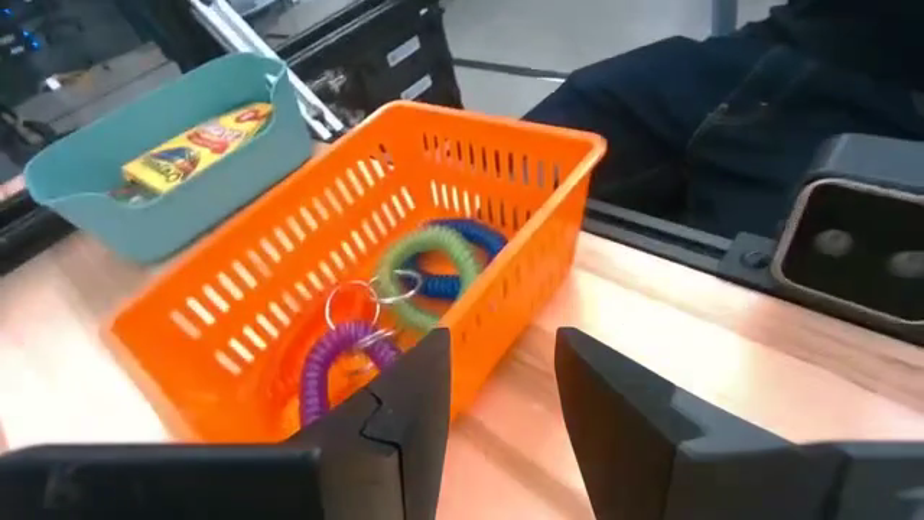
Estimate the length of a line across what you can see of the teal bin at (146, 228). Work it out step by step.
True size ~ 14.1 cm
Edges: (71, 221), (297, 101)
Apparent size = sqrt((297 - 71)**2 + (221 - 101)**2) = 256 px
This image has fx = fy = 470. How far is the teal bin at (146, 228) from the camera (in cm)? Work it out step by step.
Distance from the camera = focal length * true size / apparent size = 470 * 14.1 / 256 = 25.9 cm
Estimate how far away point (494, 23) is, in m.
2.687
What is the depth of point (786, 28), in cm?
51.5
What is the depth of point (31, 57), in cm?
272.6
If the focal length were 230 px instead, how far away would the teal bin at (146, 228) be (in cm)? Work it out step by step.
Distance from the camera = focal length * true size / apparent size = 230 * 14.1 / 256 = 12.7 cm
